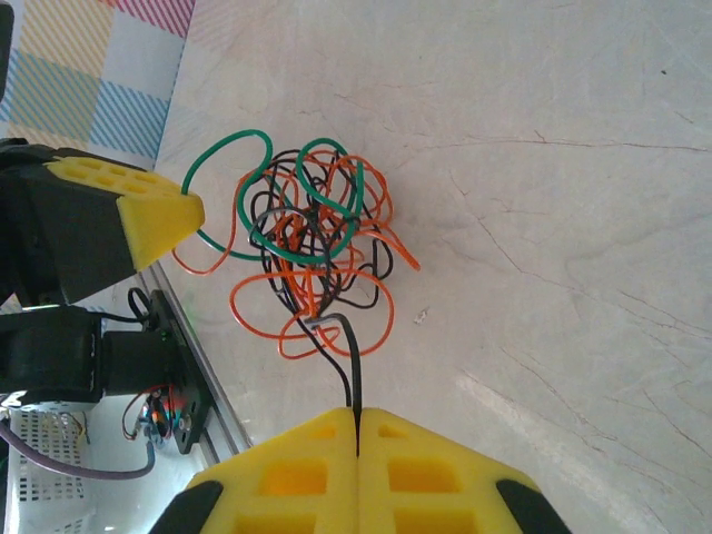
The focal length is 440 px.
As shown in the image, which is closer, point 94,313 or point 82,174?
point 82,174

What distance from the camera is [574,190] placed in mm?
158

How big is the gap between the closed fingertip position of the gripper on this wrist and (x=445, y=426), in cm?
11.0

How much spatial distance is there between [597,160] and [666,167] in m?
0.021

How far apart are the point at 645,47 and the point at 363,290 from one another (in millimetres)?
158

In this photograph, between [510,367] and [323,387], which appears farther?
[323,387]

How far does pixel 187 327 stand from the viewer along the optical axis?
1.450ft

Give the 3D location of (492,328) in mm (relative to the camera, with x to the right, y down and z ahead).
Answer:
(58, 25, 178)

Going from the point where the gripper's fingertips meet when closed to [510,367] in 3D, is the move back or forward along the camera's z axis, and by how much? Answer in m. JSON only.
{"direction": "forward", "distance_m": 0.078}

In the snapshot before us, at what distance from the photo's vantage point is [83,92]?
0.565 metres

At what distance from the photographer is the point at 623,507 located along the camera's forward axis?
13.6cm

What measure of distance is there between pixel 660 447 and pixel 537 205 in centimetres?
9.0

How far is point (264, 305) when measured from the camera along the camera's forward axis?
0.323 metres

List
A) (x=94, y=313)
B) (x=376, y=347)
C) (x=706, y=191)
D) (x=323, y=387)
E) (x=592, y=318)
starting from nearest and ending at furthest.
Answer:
(x=706, y=191)
(x=592, y=318)
(x=376, y=347)
(x=323, y=387)
(x=94, y=313)

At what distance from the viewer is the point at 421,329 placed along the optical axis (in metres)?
0.207

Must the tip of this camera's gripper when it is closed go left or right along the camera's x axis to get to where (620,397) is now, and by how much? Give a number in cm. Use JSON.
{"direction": "right", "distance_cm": 8.6}

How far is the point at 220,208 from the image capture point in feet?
1.333

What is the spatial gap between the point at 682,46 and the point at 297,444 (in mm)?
164

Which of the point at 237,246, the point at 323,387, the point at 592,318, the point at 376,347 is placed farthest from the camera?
the point at 237,246

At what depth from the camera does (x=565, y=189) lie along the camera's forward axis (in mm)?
161

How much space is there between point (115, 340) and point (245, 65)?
279 millimetres

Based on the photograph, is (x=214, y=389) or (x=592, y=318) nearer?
(x=592, y=318)

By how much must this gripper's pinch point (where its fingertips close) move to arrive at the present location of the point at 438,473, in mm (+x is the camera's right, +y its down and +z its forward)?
(13, -1, -21)

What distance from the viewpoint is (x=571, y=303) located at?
6.10 inches

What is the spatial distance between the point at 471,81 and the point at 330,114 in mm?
109

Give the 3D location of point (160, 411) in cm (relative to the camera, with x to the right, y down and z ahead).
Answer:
(-19.4, 14.5, 44.3)

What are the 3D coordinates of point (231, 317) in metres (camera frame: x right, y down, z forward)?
(-0.099, 0.041, 0.363)
